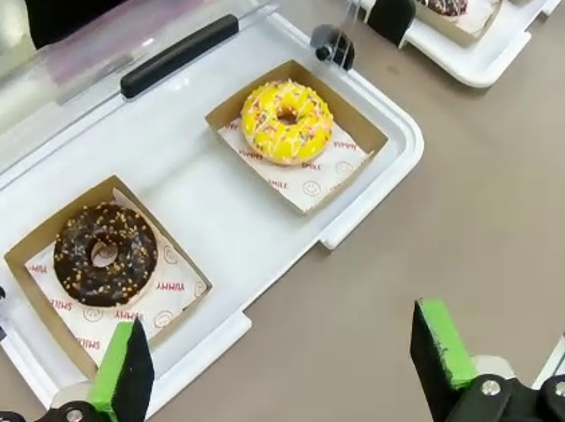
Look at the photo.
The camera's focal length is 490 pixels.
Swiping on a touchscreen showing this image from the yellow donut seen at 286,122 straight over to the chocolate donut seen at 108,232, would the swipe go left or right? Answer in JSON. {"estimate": "left"}
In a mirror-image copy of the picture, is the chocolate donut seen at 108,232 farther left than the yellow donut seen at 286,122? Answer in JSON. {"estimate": "no"}
